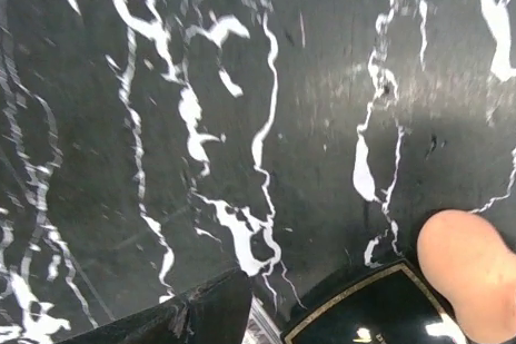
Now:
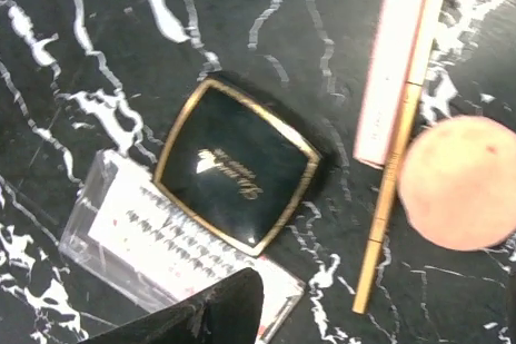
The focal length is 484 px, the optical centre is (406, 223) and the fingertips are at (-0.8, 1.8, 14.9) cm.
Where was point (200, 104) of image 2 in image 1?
[380, 281]
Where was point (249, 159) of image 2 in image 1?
out of view
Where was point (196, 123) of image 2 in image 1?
[366, 299]
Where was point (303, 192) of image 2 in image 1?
out of view
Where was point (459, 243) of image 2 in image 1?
out of view
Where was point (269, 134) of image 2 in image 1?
[443, 338]
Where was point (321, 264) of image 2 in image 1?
out of view
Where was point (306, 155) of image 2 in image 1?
out of view
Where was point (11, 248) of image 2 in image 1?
[33, 327]
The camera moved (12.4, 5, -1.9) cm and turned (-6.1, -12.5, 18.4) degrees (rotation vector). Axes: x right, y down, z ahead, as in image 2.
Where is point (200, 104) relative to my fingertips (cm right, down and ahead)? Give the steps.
Match in image 1: (380, 281)
Lens distortion: small
Corrected for the turn = (380, 281) rotated by (6.1, 12.5, -18.4) degrees = (496, 219)
Parallax in x = 496 - 200 = 296 px
Pixels from centre = 496 - 406 = 90 px
Depth = (focal length × move right - pixels from centre × move ahead) / parallax = (484 × 12.4 - 90 × (-1.9)) / 296 = (6001.6 - (-171)) / 296 = 6172.6 / 296 = 20.9 cm
Right of the camera = (x - centre x) × depth / focal length = (200 - 406) × 20.9 / 484 = -8.9 cm
Down from the camera = (y - centre y) × depth / focal length = (104 - 223) × 20.9 / 484 = -5.1 cm
From the fingertips = (right, down, depth) - fingertips = (-8.9, -5.1, 20.9) - (-0.8, 1.8, 14.9) = (-8.1, -6.9, 6.0) cm
Between the fingers? no
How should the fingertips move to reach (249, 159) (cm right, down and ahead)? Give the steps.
Match in image 1: out of view, so can't triangulate
Depth by eye ≈ 21.0 cm
Right of the camera = (x - centre x) × depth / focal length = (249 - 406) × 21.0 / 484 = -6.8 cm
Down from the camera = (y - centre y) × depth / focal length = (159 - 223) × 21.0 / 484 = -2.8 cm
From the fingertips = (right, down, depth) - fingertips = (-6.8, -2.8, 21.0) - (-0.8, 1.8, 14.9) = (-6.0, -4.6, 6.1) cm
Between the fingers? no
